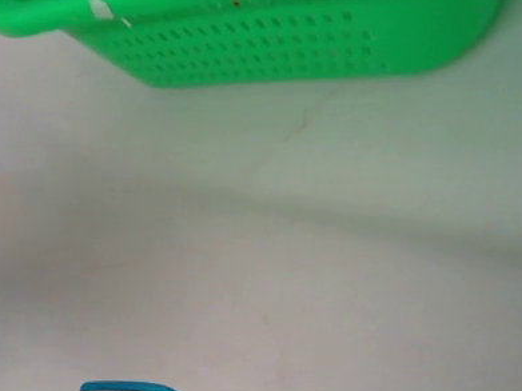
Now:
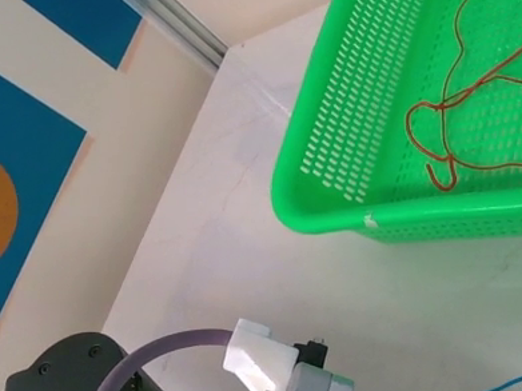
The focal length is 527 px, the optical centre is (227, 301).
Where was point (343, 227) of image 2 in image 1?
[63, 19]
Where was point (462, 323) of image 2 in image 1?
[241, 200]
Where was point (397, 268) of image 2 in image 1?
[167, 124]
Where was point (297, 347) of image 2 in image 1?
moved
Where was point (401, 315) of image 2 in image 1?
[165, 189]
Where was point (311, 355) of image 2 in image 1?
moved
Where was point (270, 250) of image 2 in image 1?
[12, 98]
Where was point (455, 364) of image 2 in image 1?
[227, 258]
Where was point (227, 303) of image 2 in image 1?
out of view
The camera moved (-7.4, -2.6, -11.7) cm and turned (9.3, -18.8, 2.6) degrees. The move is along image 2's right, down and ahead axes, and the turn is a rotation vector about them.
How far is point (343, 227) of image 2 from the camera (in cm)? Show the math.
Same point in image 1: (63, 19)
Lens distortion: small
Without the rotation = (63, 19) rotated by (-9.3, 18.8, -2.6) degrees = (237, 134)
Disparity in x = 237 - 343 = -106 px
Pixels from centre = 237 - 227 = 10 px
Depth = (focal length * move right - pixels from centre * move ahead) / disparity = (527 * (-7.4) - 10 * (-11.7)) / (-106) = (-3899.8 - (-117)) / (-106) = -3782.8 / (-106) = 35.7 cm
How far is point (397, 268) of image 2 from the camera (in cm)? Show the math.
Same point in image 1: (167, 124)
Lens distortion: small
Without the rotation = (167, 124) rotated by (-9.3, 18.8, -2.6) degrees = (335, 213)
Disparity in x = 335 - 397 = -62 px
Pixels from centre = 335 - 227 = 108 px
Depth = (focal length * move right - pixels from centre * move ahead) / disparity = (527 * (-7.4) - 108 * (-11.7)) / (-62) = (-3899.8 - (-1263.6)) / (-62) = -2636.2 / (-62) = 42.5 cm
